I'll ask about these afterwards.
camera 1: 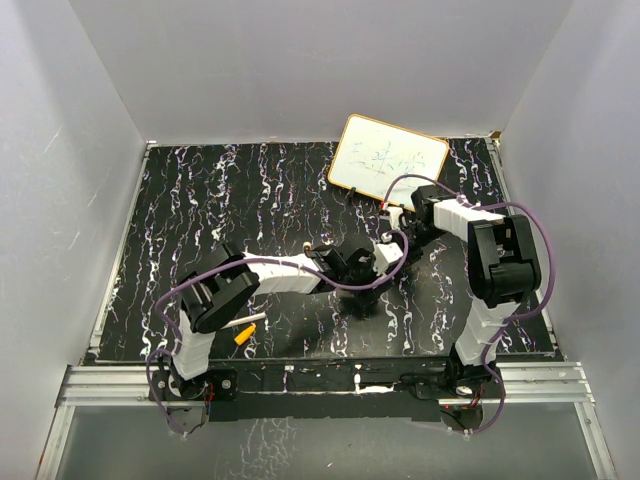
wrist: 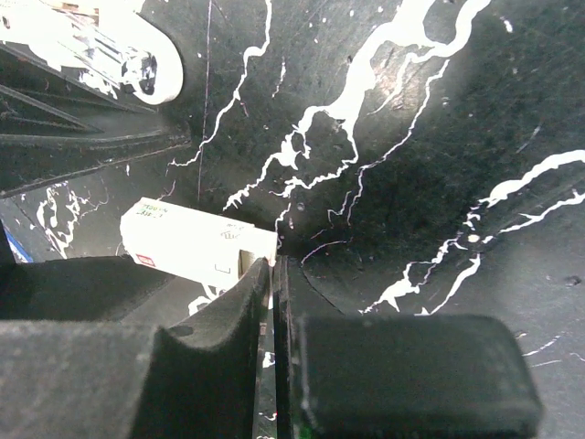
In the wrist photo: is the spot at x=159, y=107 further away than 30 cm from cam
Nope.

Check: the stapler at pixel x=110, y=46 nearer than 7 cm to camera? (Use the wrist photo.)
Nope.

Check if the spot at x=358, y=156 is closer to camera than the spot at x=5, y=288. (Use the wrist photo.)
Yep.

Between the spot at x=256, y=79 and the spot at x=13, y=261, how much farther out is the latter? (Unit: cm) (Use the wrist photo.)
5.0 cm.

